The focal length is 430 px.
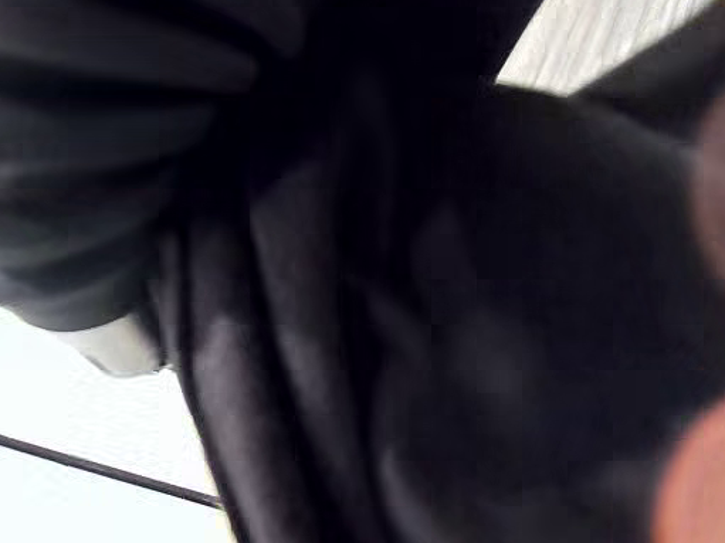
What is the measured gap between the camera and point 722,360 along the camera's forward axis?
6.6 cm

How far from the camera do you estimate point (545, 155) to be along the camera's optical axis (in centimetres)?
7.5

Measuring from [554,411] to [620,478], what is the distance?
0.036 feet

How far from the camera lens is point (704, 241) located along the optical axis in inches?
3.13

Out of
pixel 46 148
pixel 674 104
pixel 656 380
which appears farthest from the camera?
pixel 674 104

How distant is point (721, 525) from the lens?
0.06 metres

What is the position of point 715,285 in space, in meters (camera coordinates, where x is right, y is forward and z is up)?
(0.057, 0.074, -0.002)

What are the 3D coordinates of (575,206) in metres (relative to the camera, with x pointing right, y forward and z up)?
(0.037, 0.078, 0.011)

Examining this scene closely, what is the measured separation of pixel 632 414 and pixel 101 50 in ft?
0.26

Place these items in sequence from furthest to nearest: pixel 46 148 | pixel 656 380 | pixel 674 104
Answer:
pixel 674 104 > pixel 656 380 > pixel 46 148

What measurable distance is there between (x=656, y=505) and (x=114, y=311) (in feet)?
0.28

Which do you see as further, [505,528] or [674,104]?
[674,104]

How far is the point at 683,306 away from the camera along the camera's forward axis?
74mm

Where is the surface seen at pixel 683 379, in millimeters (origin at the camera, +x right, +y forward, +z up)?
(47, 67, -16)

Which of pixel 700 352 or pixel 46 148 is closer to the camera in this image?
pixel 46 148

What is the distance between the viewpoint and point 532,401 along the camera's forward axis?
0.210 ft

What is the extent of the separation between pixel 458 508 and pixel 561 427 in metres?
0.02

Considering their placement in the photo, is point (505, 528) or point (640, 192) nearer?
point (505, 528)

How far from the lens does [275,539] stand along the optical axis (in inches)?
2.33

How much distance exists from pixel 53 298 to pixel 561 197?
0.08m

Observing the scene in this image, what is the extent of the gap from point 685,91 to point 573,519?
0.296 feet

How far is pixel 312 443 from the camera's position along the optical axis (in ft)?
0.19

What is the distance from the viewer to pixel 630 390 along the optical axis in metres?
0.07
